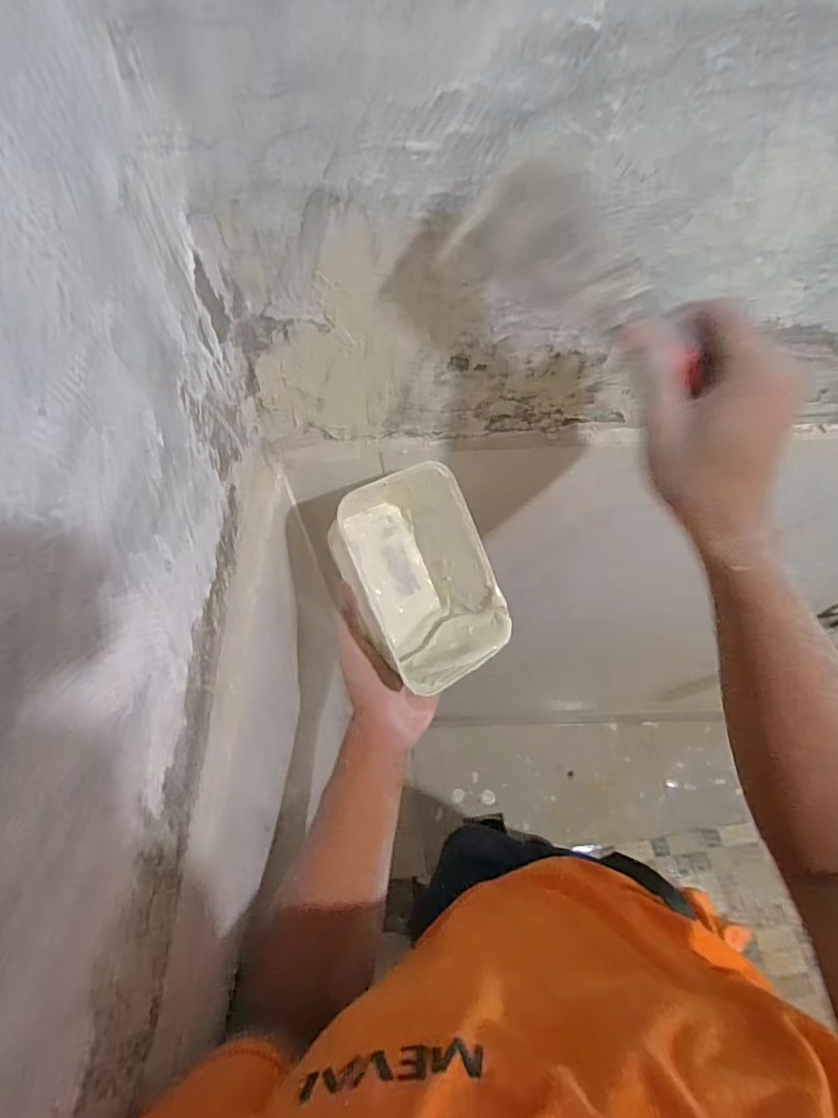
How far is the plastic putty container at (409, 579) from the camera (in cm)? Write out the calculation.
Edges: (374, 480), (455, 684)
True size ≈ 19.3 cm
Size in pixels = √((455 - 374)² + (684 - 480)²) = 219 px
Focal length ≈ 570 px
Depth = focal length · true size / size in pixels = 570 · 19.3 / 219 = 50.2 cm
